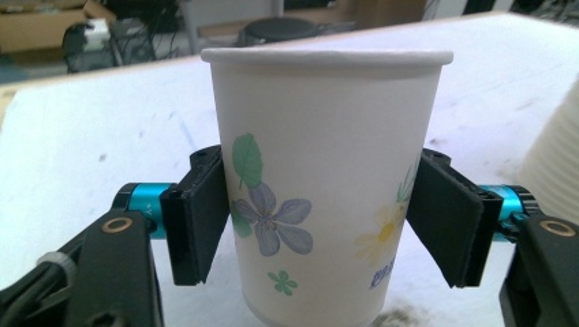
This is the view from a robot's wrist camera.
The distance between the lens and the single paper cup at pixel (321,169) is 70 mm.
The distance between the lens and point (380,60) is 61 mm.
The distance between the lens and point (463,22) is 525 mm.
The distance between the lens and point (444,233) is 81 mm.
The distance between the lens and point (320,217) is 75 mm.
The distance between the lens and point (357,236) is 79 mm.
